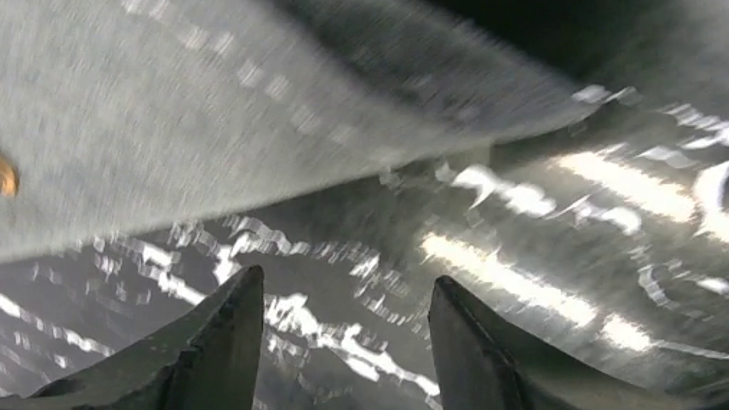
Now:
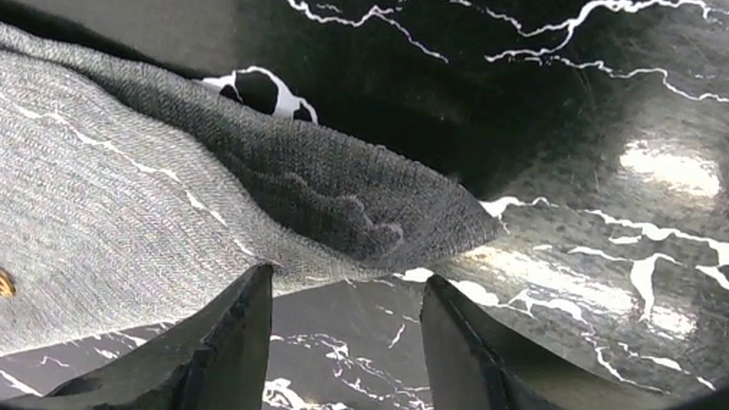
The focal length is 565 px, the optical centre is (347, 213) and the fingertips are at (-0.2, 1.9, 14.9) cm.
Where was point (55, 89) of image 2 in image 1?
out of view
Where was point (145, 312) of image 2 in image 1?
[169, 207]
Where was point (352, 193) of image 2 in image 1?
[427, 73]
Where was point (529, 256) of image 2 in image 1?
[598, 157]
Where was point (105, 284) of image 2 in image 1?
[126, 177]
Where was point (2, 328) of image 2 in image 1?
out of view
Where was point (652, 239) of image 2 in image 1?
[727, 144]
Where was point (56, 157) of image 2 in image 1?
[94, 30]
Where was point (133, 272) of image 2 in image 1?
[161, 163]
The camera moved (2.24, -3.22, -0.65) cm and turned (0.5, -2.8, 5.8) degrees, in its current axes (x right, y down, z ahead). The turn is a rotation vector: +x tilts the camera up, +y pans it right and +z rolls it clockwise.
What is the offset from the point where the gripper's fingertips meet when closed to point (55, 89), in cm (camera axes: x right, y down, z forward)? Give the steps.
Match in image 1: out of view, so can't triangulate
Depth ≈ 16.9 cm
Right of the camera = (x − centre x) × depth ÷ focal length = (55 − 347) × 16.9 ÷ 565 = -8.7 cm
Down from the camera = (y − centre y) × depth ÷ focal length = (89 − 213) × 16.9 ÷ 565 = -3.7 cm
From the fingertips = (right, down, depth) − fingertips = (-8.7, -3.7, 16.9) − (-0.2, 1.9, 14.9) = (-8.5, -5.6, 2.0) cm
Between the fingers? no
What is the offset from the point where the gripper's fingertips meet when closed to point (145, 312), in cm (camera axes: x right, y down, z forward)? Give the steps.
Match in image 1: (169, 207)
Lens distortion: small
Without the rotation = (169, 207) rotated by (-0.5, 2.8, -5.8) degrees = (199, 228)
Disparity in y = 228 − 312 = -84 px
Pixels from centre = 228 − 213 = 15 px
Depth = (focal length × move down − pixels from centre × move ahead) ÷ disparity = (565 × (-3.22) − 15 × (-0.65)) ÷ (-84) = (-1819.3 − (-9.75)) ÷ (-84) = -1809.55 ÷ (-84) = 21.5 cm
Right of the camera = (x − centre x) × depth ÷ focal length = (145 − 347) × 21.5 ÷ 565 = -7.7 cm
Down from the camera = (y − centre y) × depth ÷ focal length = (312 − 213) × 21.5 ÷ 565 = 3.8 cm
From the fingertips = (right, down, depth) − fingertips = (-7.7, 3.8, 21.5) − (-0.2, 1.9, 14.9) = (-7.5, 1.9, 6.6) cm
Between the fingers? no
